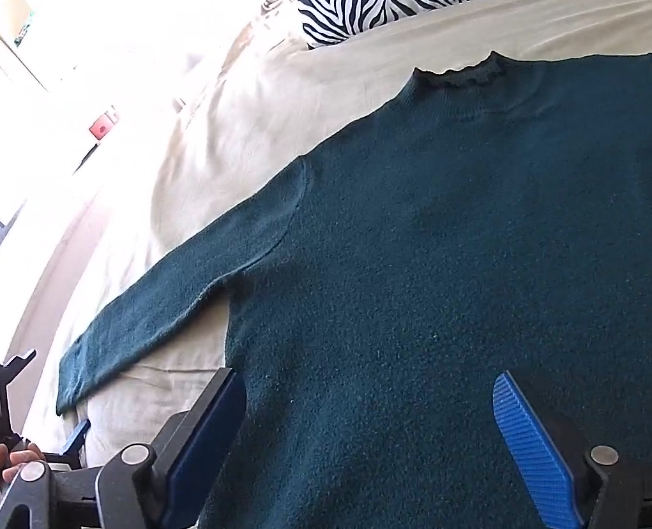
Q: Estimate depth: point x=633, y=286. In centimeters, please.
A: about 18.2 cm
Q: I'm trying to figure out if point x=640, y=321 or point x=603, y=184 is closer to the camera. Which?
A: point x=640, y=321
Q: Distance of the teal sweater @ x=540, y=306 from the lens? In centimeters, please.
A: about 21.1 cm
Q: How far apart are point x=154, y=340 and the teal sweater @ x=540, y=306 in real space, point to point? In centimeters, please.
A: about 36.5 cm
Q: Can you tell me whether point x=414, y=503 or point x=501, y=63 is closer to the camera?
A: point x=414, y=503
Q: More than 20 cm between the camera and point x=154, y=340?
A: yes
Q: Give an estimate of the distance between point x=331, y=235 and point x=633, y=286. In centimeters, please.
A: about 24.5 cm
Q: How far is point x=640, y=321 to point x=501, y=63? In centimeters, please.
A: about 32.2 cm
